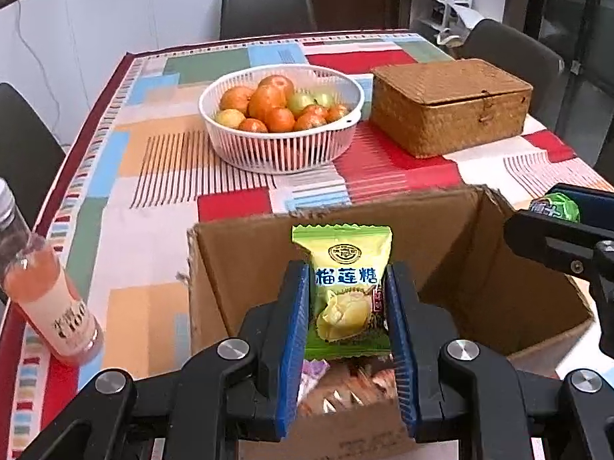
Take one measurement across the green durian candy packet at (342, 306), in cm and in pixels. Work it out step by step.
Actual size ≈ 4.2 cm
Edge pixels: (341, 225), (344, 357)
Size in pixels = √((344 − 341)² + (357 − 225)²) = 132 px
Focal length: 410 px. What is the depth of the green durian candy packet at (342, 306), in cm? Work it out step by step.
Depth = focal length × actual size / size in pixels = 410 × 4.2 / 132 = 13.0 cm
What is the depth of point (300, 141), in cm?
54.6
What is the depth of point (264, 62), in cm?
97.1
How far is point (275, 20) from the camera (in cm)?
160.6
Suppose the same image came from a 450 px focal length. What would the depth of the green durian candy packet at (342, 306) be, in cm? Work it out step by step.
Depth = focal length × actual size / size in pixels = 450 × 4.2 / 132 = 14.3 cm
